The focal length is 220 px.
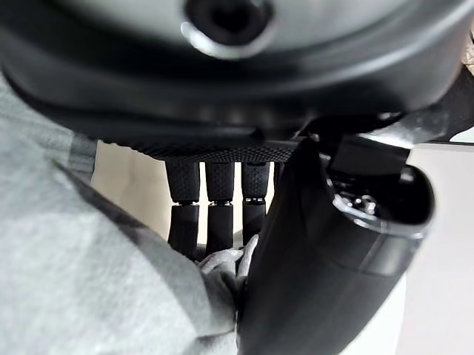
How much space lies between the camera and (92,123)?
2.41 inches

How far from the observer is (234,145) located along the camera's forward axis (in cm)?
7.8

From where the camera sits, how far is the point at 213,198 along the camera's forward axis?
5.76 inches

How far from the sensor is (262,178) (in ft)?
0.46

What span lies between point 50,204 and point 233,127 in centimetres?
4.5

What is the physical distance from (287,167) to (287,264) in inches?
1.13

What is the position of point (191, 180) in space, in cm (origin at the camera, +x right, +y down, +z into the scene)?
(-3.4, -0.4, 13.7)

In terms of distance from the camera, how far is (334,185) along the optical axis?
0.06 metres

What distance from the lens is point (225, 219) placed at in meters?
0.15

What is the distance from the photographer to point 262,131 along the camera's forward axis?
0.219 feet

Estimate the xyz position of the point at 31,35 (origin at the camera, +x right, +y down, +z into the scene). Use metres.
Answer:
(-0.039, -0.028, 0.040)

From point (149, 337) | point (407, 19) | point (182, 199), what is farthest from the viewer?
point (182, 199)

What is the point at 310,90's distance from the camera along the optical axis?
0.160ft

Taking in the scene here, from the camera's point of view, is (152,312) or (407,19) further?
(152,312)

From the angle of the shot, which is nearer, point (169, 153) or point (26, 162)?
point (26, 162)

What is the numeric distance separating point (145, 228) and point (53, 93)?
0.135ft

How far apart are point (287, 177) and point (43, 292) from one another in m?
0.06

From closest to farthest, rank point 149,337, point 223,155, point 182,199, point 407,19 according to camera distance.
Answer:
point 407,19, point 149,337, point 223,155, point 182,199

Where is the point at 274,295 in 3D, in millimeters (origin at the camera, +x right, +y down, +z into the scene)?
(9, 35, 73)

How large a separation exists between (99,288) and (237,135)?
5.2cm

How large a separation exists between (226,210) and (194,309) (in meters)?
0.08

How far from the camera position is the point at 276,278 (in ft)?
0.23
